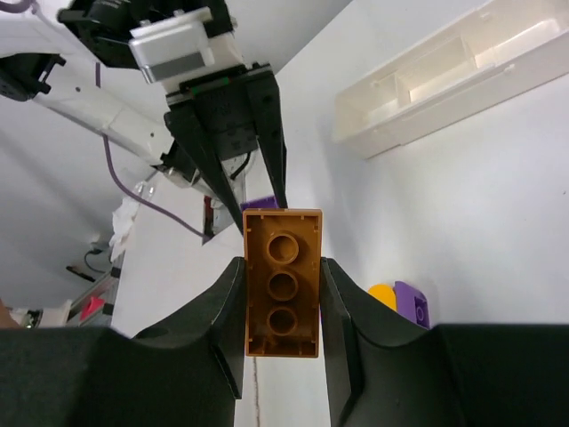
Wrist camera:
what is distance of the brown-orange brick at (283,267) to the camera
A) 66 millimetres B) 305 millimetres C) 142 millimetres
C) 142 millimetres
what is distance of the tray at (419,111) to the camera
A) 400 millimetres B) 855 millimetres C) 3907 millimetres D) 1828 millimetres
A) 400 millimetres
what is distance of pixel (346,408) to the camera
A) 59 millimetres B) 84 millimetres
B) 84 millimetres
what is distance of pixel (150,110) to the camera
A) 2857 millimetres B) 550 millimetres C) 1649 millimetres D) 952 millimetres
D) 952 millimetres
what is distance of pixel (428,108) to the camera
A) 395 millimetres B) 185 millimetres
A) 395 millimetres
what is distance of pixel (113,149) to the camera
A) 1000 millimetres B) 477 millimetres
A) 1000 millimetres
